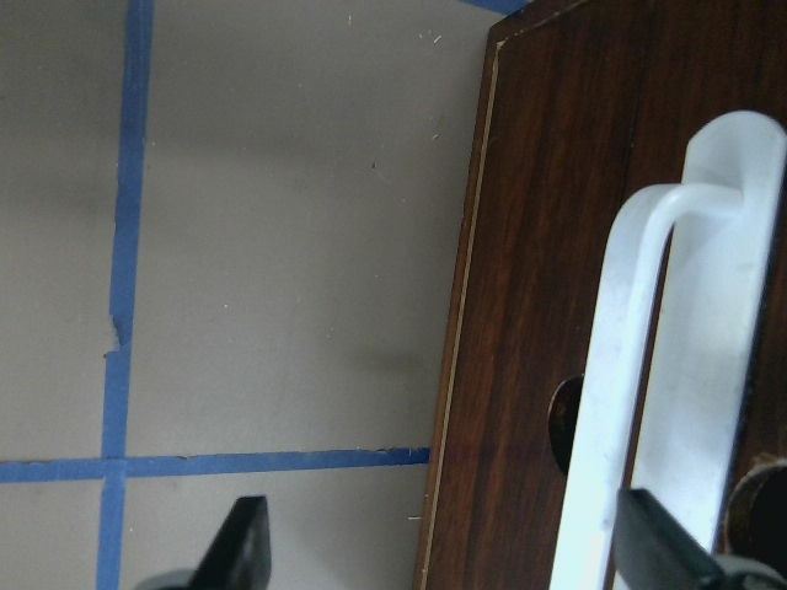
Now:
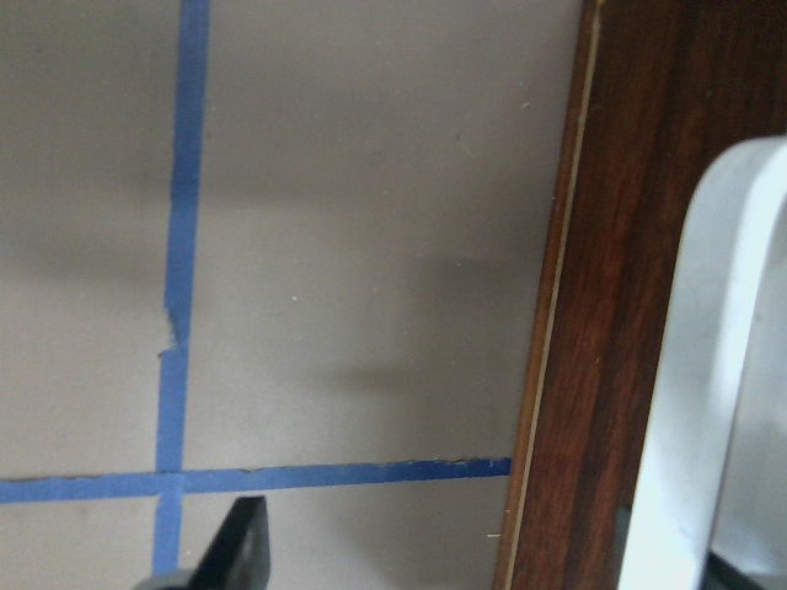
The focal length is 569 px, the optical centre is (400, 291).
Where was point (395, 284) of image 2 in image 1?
[318, 293]
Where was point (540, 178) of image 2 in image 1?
[450, 199]
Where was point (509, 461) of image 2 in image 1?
[428, 451]
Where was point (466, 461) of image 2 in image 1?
[388, 450]
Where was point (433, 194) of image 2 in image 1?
[351, 214]
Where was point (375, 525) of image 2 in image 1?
[304, 507]
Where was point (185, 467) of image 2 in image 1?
[127, 454]
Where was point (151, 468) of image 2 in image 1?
[98, 455]
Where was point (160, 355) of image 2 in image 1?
[105, 356]
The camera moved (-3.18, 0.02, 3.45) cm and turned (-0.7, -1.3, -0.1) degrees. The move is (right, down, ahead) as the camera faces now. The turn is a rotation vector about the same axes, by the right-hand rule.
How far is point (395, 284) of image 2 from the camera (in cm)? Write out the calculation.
Same point in image 1: (318, 293)
Lens distortion: small
Corrected for the turn = (318, 293) rotated by (0.7, 1.3, 0.1) degrees = (331, 286)
Disparity in x = 331 - 395 = -64 px
Pixels from centre = 331 - 400 = -69 px
Depth = (focal length × move right - pixels from centre × move ahead) / disparity = (569 × (-3.18) - (-69) × 3.45) / (-64) = (-1809.42 - (-238.05)) / (-64) = -1571.37 / (-64) = 24.6 cm
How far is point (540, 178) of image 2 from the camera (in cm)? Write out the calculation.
Same point in image 1: (450, 199)
Lens distortion: small
Corrected for the turn = (450, 199) rotated by (0.7, 1.3, 0.1) degrees = (463, 192)
Disparity in x = 463 - 540 = -77 px
Pixels from centre = 463 - 400 = 63 px
Depth = (focal length × move right - pixels from centre × move ahead) / disparity = (569 × (-3.18) - 63 × 3.45) / (-77) = (-1809.42 - 217.35) / (-77) = -2026.77 / (-77) = 26.3 cm
